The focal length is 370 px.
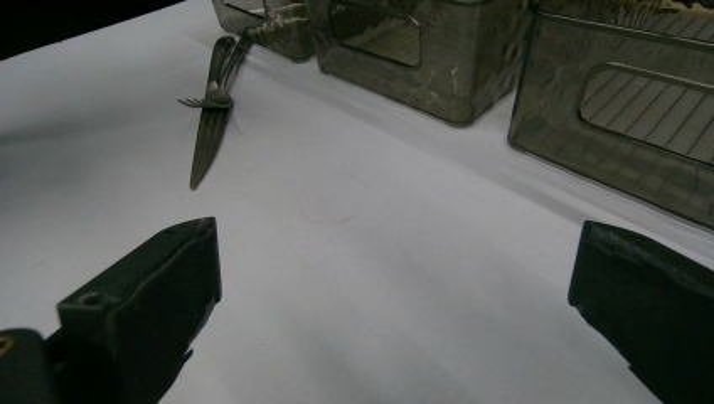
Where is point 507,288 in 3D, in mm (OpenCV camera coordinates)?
(65, 37, 157)

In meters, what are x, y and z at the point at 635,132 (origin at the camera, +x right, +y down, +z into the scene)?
(0.164, -0.041, 0.212)

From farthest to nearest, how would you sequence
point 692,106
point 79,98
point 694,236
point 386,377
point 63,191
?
point 79,98, point 63,191, point 692,106, point 694,236, point 386,377

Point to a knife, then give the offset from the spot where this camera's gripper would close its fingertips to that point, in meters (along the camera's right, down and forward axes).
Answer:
(204,147), offset (-0.114, -0.047, 0.141)

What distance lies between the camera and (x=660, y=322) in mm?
69

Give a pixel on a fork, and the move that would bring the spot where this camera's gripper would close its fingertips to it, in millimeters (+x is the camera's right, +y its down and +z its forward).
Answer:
[216,90], offset (-124, -101, 188)

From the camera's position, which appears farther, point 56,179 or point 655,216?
point 56,179

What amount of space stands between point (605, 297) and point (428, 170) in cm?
13.9

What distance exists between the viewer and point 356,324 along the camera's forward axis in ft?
0.507

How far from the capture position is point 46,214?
0.228 m

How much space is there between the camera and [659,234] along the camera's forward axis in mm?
165

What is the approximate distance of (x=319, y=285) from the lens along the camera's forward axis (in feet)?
0.556

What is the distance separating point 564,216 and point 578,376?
0.251 ft

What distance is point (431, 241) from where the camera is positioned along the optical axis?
17.8cm

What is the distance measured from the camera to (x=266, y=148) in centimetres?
24.6

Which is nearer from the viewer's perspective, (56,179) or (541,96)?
(541,96)

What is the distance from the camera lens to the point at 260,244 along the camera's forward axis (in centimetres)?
19.0

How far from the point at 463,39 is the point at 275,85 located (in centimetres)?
16.5

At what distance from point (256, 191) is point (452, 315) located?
0.131m
